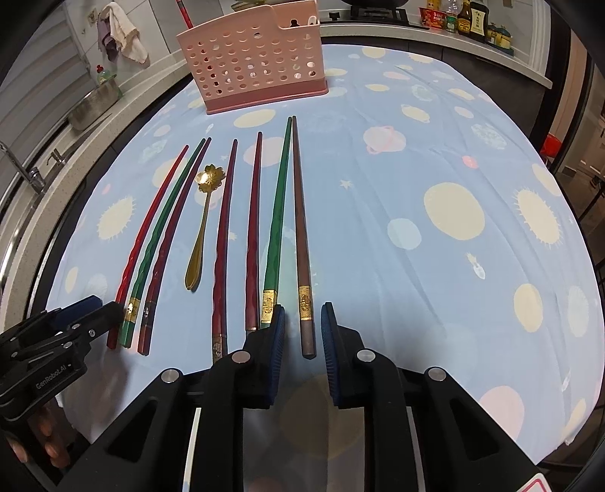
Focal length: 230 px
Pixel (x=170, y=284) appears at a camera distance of 0.151 meters.
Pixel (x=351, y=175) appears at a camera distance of 0.174 meters.
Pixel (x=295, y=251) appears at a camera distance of 0.148 meters.
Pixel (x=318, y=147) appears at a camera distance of 0.197 meters.
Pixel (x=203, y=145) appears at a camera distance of 0.237 meters.
